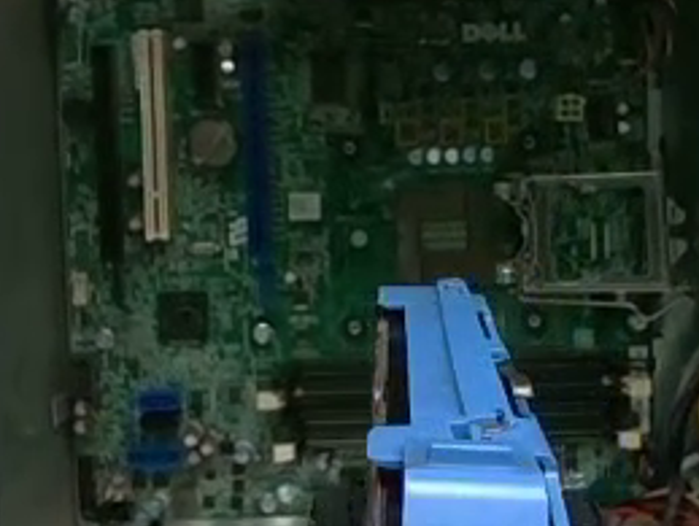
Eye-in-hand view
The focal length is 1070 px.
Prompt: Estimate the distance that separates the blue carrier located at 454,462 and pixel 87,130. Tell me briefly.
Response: About 33.6cm, straight-line.

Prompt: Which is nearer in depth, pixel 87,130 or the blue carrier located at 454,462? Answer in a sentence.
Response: That's the blue carrier located at 454,462.

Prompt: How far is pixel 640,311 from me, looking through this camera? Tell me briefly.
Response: Approximately 44.9cm.

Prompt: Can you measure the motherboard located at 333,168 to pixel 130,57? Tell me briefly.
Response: About 9.5cm, straight-line.

